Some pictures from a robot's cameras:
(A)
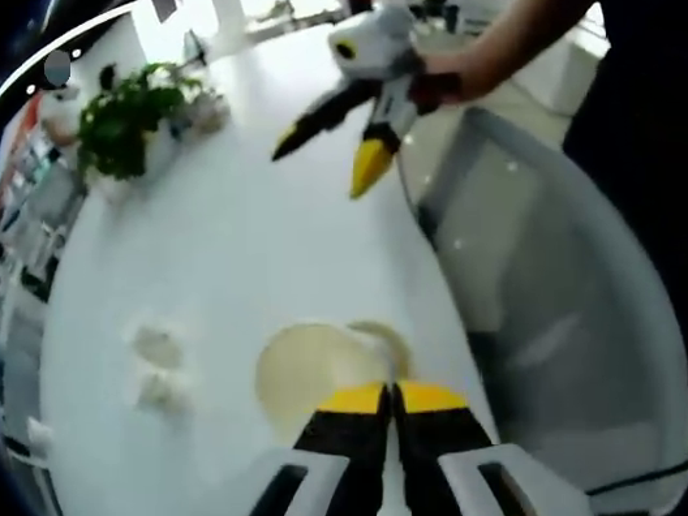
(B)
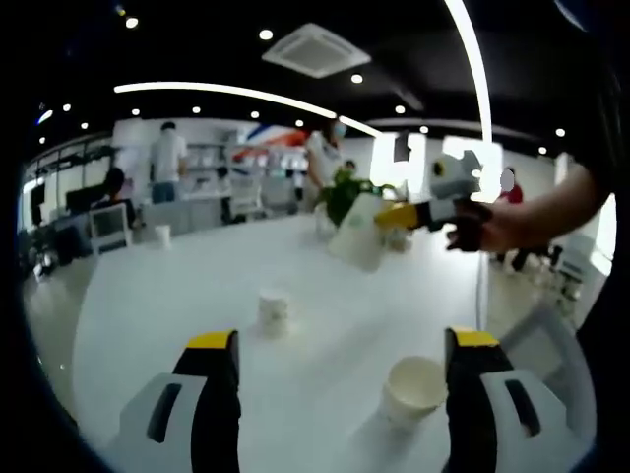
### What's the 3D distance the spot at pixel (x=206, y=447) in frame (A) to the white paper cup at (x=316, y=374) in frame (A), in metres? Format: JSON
{"answer_m": 0.275}

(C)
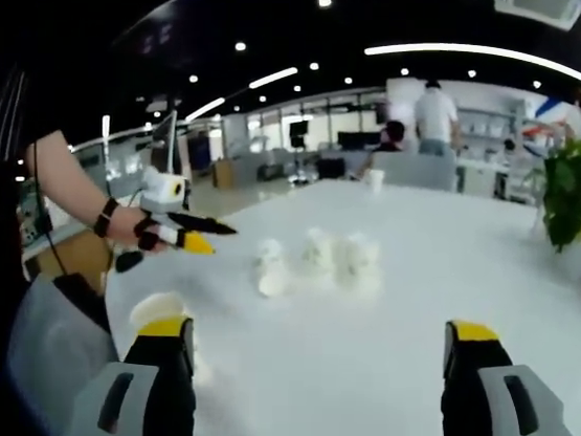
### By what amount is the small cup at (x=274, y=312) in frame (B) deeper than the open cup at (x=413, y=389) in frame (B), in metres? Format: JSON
{"answer_m": 0.170}

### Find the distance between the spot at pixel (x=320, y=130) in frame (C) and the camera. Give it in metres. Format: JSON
{"answer_m": 6.016}

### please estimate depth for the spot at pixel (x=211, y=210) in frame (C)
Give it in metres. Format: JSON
{"answer_m": 4.039}

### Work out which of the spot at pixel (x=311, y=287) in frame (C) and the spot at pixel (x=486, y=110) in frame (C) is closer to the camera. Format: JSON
{"answer": "spot at pixel (x=311, y=287) in frame (C)"}

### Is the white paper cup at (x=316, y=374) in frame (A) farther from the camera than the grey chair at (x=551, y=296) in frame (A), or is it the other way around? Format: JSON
{"answer": "grey chair"}

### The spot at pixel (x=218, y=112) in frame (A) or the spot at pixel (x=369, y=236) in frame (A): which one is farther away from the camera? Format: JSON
{"answer": "spot at pixel (x=218, y=112) in frame (A)"}

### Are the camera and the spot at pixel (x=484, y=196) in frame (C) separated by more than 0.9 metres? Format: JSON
{"answer": true}

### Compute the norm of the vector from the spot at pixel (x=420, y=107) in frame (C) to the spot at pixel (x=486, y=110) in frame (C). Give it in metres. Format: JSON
{"answer_m": 3.018}

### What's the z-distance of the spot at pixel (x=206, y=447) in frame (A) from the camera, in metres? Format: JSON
{"answer_m": 0.248}

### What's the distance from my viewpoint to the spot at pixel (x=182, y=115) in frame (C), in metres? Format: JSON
{"answer_m": 5.621}

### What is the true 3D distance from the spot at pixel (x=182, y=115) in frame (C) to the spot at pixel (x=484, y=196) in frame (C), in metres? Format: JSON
{"answer_m": 7.247}

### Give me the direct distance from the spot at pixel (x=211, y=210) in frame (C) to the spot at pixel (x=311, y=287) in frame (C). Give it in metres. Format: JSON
{"answer_m": 3.992}

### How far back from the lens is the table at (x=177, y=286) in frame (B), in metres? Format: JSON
{"answer_m": 0.438}

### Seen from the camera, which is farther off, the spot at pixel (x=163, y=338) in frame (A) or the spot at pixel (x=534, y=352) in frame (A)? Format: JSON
{"answer": "spot at pixel (x=163, y=338) in frame (A)"}

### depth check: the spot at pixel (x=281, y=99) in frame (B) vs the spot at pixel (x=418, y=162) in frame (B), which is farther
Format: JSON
{"answer": "spot at pixel (x=418, y=162) in frame (B)"}

